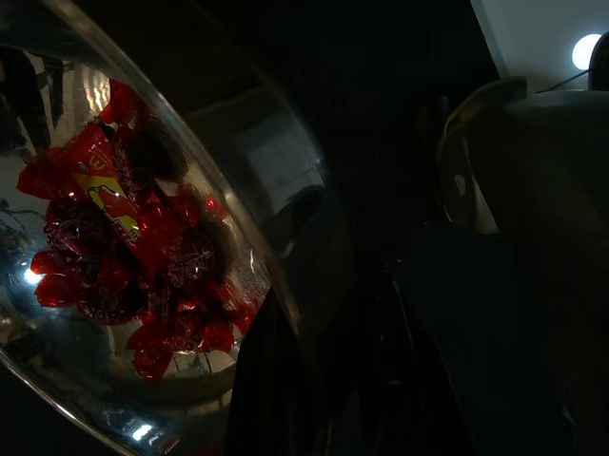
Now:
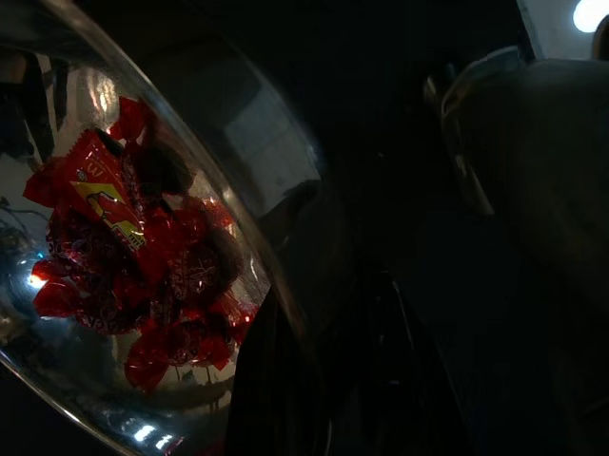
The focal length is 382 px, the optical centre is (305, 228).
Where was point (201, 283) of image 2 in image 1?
moved
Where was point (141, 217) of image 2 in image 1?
moved
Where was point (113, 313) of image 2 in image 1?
moved
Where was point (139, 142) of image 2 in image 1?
moved
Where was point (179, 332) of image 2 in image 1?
moved
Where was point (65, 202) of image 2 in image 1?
moved
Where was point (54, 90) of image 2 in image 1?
moved
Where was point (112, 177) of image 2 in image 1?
moved
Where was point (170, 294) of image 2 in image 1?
moved
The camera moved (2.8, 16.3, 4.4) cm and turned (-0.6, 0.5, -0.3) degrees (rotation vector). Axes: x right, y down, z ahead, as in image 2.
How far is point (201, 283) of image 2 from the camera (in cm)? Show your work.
In image 1: it moved, so can't triangulate
Depth ≈ 14.8 cm
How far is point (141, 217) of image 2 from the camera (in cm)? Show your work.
In image 1: it moved, so can't triangulate
Depth ≈ 13.7 cm
